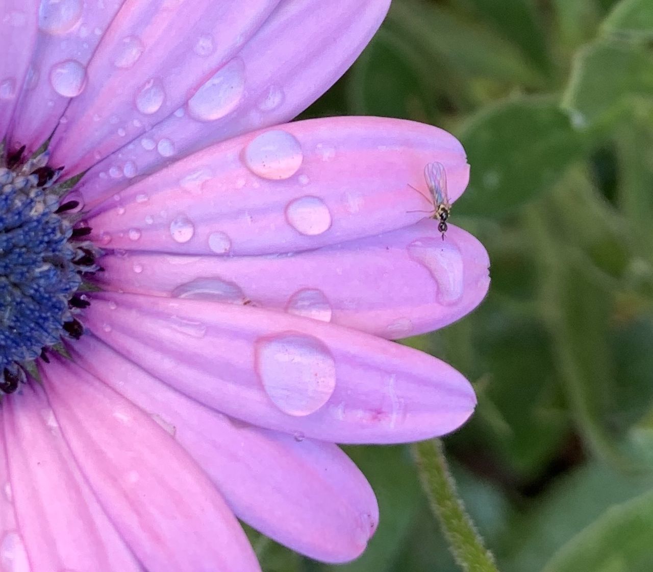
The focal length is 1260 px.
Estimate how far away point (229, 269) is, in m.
0.08
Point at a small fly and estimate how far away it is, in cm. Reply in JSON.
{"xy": [438, 194], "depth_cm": 7.7}
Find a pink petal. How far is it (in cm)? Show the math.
Location: (329, 278)
Edges: (97, 275), (485, 282)
Size in the image = √((485 - 97)² + (282 - 275)²) = 388 px
Real size ≈ 2.4 cm
Depth = focal length × real size / size in the image = 1260 × 2.4 / 388 = 7.8 cm
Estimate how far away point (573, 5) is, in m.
0.12
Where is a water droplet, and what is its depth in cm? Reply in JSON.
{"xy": [296, 372], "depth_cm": 7.5}
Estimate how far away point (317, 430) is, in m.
0.08
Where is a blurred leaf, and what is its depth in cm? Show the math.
Location: (517, 154)
Edges: (455, 210), (562, 111)
Size in the image = √((562 - 455)² + (210 - 111)²) = 146 px
Real size ≈ 1.2 cm
Depth = focal length × real size / size in the image = 1260 × 1.2 / 146 = 10.4 cm
